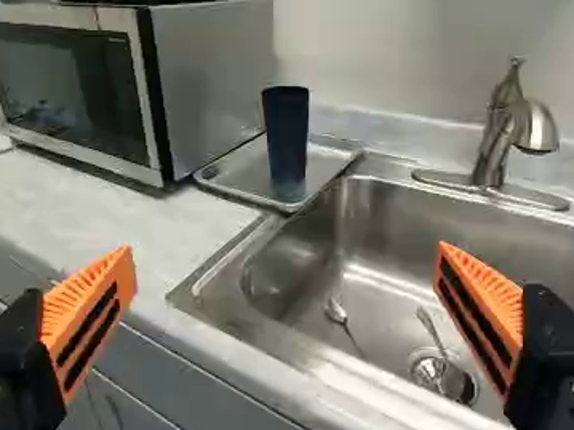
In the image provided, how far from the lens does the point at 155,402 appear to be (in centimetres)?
57.6

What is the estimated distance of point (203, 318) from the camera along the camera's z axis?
0.482m

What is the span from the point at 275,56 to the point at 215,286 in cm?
61.0

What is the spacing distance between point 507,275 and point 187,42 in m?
0.685

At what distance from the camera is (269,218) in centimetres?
64.1

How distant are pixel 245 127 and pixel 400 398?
23.67 inches

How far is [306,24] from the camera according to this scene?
0.824m

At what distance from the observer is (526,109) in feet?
1.564

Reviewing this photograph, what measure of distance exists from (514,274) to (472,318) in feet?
2.075

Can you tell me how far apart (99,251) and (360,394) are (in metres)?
0.420

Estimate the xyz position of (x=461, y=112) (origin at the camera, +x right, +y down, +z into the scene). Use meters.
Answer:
(0.354, -0.206, 0.758)

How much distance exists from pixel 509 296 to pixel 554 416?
4.5 centimetres

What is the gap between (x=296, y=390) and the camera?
408 mm

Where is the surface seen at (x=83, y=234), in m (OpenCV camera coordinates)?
(-0.327, 0.032, 0.615)

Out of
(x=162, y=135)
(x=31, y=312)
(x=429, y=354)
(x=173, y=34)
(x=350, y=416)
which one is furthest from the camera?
(x=429, y=354)

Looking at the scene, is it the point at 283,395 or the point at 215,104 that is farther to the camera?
the point at 215,104

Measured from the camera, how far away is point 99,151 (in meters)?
0.698

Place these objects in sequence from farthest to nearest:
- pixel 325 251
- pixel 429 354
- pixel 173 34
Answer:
1. pixel 325 251
2. pixel 429 354
3. pixel 173 34

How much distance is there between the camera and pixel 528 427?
12.3 cm

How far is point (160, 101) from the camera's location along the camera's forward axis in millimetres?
586

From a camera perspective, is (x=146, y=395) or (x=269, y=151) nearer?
(x=146, y=395)

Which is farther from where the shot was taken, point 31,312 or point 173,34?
point 173,34

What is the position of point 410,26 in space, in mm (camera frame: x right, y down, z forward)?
(246, -374, 726)
